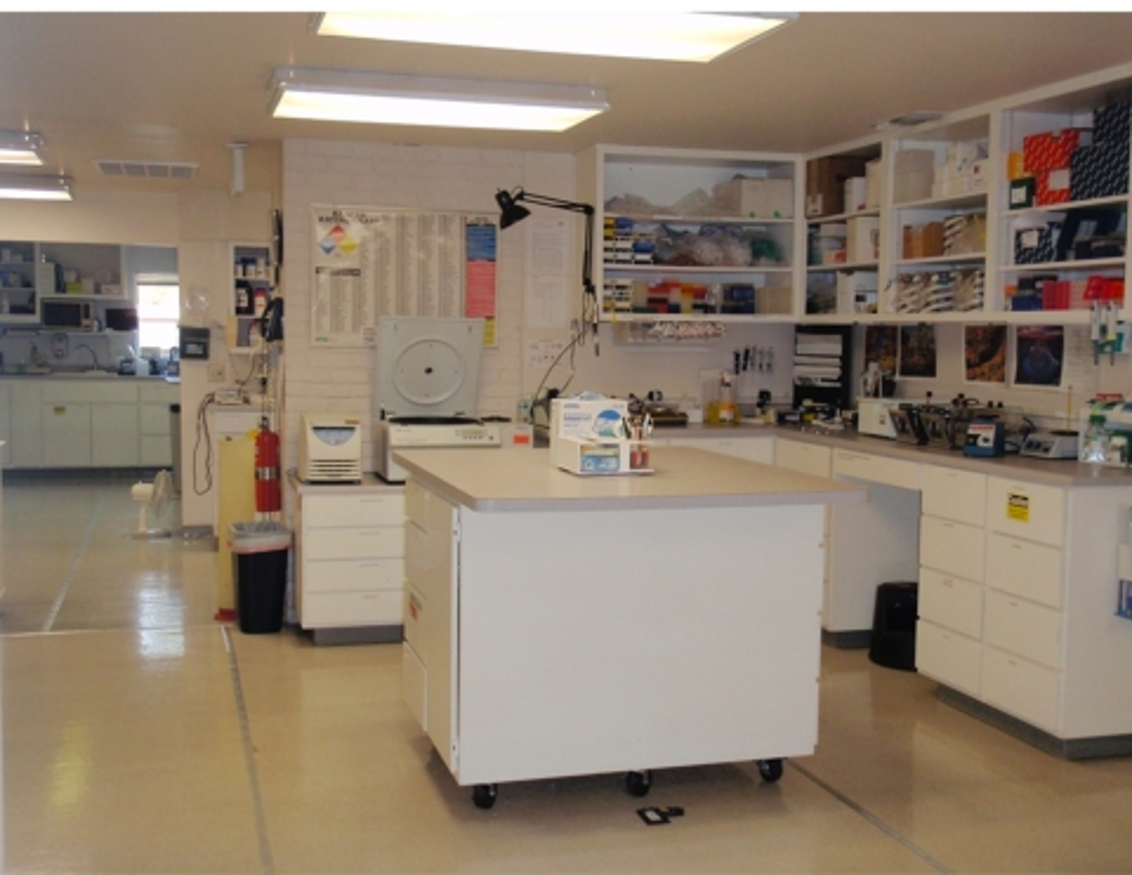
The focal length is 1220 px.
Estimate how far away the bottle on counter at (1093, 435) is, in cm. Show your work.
Edge pixels: (1095, 414), (1093, 463)
Physical size ~ 18.4 cm
Apparent size = sqrt((1095 - 1093)**2 + (463 - 414)**2) = 49 px
Depth = focal length * physical size / apparent size = 1220 * 18.4 / 49 = 458.1 cm
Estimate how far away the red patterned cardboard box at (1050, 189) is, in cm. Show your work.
Edge pixels: (1052, 169), (1052, 204)
Physical size ~ 13.7 cm
Apparent size = 204 - 169 = 35 px
Depth = focal length * physical size / apparent size = 1220 * 13.7 / 35 = 477.5 cm
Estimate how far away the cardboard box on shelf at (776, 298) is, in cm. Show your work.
Edge pixels: (755, 300), (791, 300)
Physical size ~ 19.7 cm
Apparent size = 791 - 755 = 36 px
Depth = focal length * physical size / apparent size = 1220 * 19.7 / 36 = 667.6 cm
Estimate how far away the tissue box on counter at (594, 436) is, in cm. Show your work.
Edge pixels: (549, 432), (649, 432)
Physical size ~ 34.2 cm
Apparent size = 649 - 549 = 100 px
Depth = focal length * physical size / apparent size = 1220 * 34.2 / 100 = 417.2 cm
